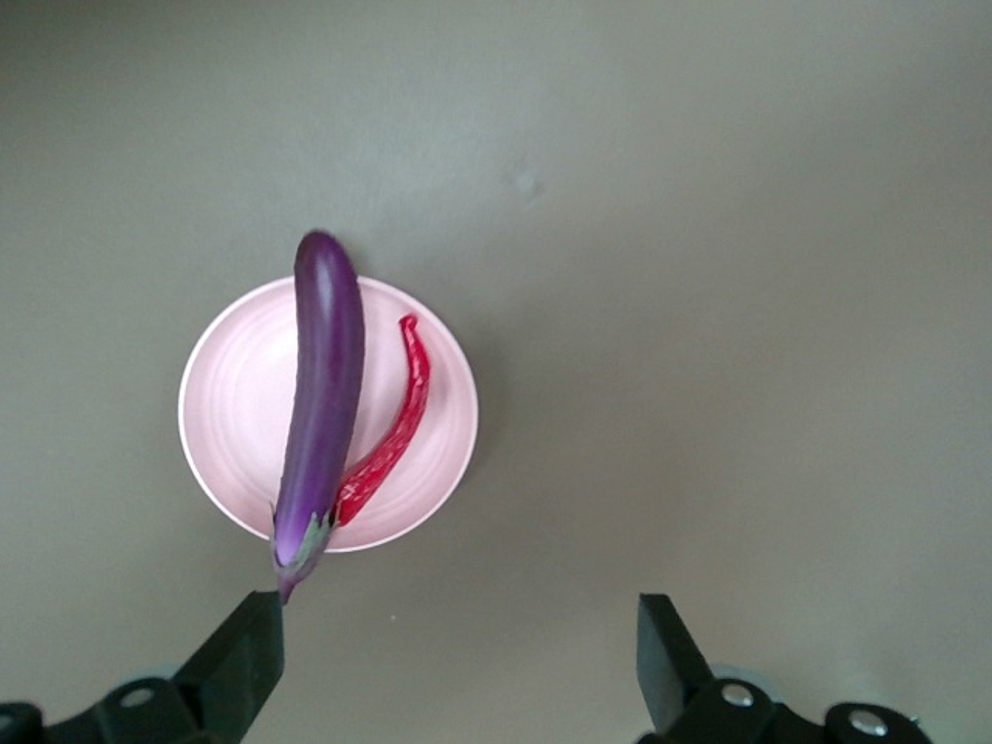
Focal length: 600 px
Could you work out how far sideways the hand needs to shift to line up with the thin curved red chili pepper seen at 369,471?
A: 8.3 cm to the left
B: 8.3 cm to the right
A: 8.3 cm to the left
Left or right of the claw is the matte pale pink plate seen at 239,378?
A: right
B: left
B: left
Which way and how far, horizontally and vertically, to line the fingers up with the purple eggplant seen at 329,298?
A: 9.5 cm to the right; 9.3 cm down
B: 9.5 cm to the left; 9.3 cm down
C: 9.5 cm to the left; 9.3 cm up
D: 9.5 cm to the right; 9.3 cm up
C: 9.5 cm to the left; 9.3 cm up
